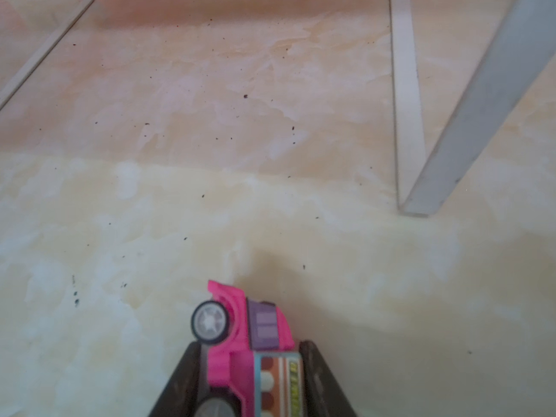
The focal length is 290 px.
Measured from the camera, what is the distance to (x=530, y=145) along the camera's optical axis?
0.454 feet

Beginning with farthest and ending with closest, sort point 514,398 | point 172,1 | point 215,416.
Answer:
point 172,1, point 514,398, point 215,416

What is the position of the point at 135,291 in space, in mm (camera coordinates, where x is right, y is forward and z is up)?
(-62, 120, -34)

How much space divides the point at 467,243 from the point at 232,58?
16.8cm

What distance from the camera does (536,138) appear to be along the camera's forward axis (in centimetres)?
13.9

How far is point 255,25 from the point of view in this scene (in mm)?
209

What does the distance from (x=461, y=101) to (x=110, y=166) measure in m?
0.164

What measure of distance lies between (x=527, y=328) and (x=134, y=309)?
0.141 meters

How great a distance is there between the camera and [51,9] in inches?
10.53

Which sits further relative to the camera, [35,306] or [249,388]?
[35,306]

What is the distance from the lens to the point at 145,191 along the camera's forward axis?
0.146 metres

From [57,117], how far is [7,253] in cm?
9.5

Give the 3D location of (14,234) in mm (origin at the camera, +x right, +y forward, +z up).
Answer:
(-141, 139, -13)

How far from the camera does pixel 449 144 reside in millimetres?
90

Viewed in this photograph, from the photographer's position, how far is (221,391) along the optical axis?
0.073 metres

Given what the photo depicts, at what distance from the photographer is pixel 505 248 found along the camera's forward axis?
0.118m

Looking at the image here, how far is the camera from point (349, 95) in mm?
165

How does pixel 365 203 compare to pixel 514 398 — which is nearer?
pixel 514 398

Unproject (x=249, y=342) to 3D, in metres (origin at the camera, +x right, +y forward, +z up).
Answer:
(-0.008, 0.080, -0.034)

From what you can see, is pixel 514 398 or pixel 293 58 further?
pixel 293 58

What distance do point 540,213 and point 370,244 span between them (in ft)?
0.214

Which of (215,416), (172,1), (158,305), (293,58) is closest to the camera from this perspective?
(215,416)
